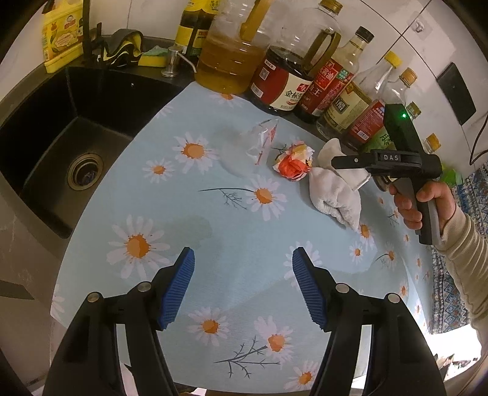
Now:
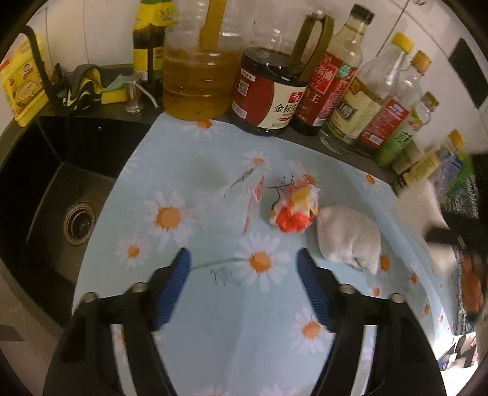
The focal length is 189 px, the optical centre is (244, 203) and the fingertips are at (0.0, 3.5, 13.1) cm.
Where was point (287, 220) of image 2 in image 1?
[288, 165]
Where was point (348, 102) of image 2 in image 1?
[342, 99]
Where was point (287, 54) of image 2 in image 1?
[301, 57]
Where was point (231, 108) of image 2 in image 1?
[250, 89]
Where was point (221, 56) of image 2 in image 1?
[252, 46]
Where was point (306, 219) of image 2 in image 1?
[302, 165]
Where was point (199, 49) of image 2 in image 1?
[238, 38]
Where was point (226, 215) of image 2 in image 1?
[240, 158]
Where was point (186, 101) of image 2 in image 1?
[215, 76]
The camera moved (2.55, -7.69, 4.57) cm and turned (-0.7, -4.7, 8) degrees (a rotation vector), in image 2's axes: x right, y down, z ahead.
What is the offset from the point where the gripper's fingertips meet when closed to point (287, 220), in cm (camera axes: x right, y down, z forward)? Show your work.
In image 1: (288, 165)
Lens distortion: small
Without the rotation = (288, 165) rotated by (0.7, 4.7, -8) degrees = (299, 155)
Parallax in y = 155 - 220 = -65 px
Pixels from centre = 155 - 203 = -48 px
Depth = (focal length × move down - pixels from centre × move ahead) / parallax = (189 × (-7.69) - (-48) × 4.57) / (-65) = (-1453.41 - (-219.36)) / (-65) = -1234.05 / (-65) = 19.0 cm
Right of the camera = (x - centre x) × depth / focal length = (287 - 244) × 19.0 / 189 = 4.3 cm
Down from the camera = (y - centre y) × depth / focal length = (220 - 203) × 19.0 / 189 = 1.7 cm
Offset = (right, down, depth) - fingertips = (4.3, 1.7, 19.0) - (0.0, 3.5, 13.1) = (4.3, -1.8, 5.9) cm
Between the fingers? no
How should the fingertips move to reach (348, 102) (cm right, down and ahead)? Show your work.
In image 1: (342, 99)
Lens distortion: too large to triangulate
Depth by eye ≈ 21.9 cm
Right of the camera ≈ 15.3 cm
Down from the camera ≈ -15.0 cm
Offset = (right, down, depth) - fingertips = (15.3, -15.0, 21.9) - (0.0, 3.5, 13.1) = (15.3, -18.5, 8.8) cm
Between the fingers? no
